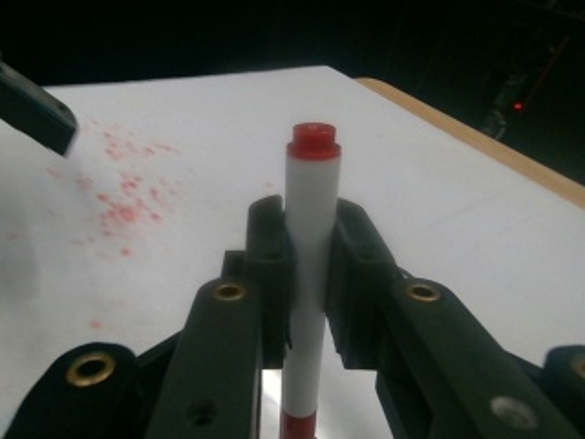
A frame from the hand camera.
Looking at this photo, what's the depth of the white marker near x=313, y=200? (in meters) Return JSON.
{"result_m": 0.085}
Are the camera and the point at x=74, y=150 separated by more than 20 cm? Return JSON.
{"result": true}
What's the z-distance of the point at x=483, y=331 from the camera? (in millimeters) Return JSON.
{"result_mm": 62}
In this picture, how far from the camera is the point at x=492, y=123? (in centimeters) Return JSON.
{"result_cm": 175.7}
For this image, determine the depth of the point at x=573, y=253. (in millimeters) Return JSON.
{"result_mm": 284}
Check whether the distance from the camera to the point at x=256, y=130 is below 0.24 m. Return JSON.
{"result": false}
